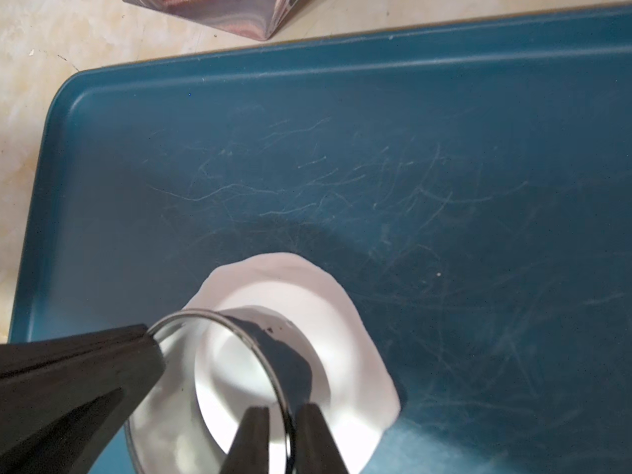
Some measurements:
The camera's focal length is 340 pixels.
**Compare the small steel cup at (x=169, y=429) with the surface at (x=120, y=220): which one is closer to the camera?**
the small steel cup at (x=169, y=429)

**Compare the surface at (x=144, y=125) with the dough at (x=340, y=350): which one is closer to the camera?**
the dough at (x=340, y=350)

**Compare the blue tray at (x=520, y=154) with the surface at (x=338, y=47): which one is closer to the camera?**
the blue tray at (x=520, y=154)

